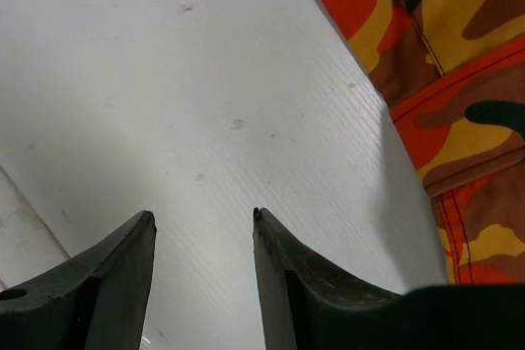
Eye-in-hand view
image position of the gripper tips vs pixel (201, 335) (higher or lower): higher
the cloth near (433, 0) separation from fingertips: 21.2 cm
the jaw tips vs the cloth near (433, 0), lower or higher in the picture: lower
